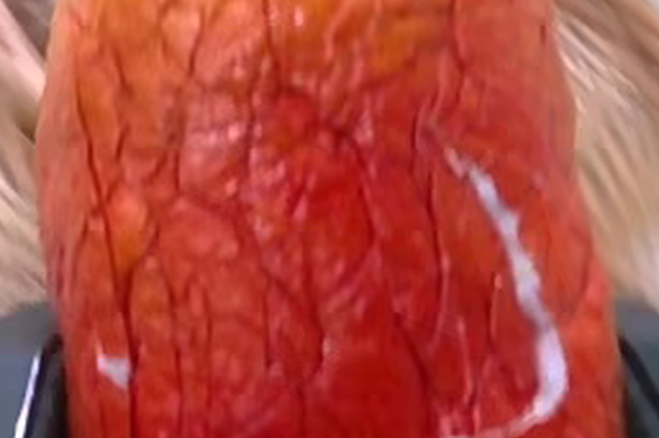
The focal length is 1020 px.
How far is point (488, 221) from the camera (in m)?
0.07
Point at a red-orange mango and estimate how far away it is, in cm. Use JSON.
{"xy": [334, 324], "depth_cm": 6.1}
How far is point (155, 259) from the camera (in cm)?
6.5
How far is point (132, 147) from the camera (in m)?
0.07
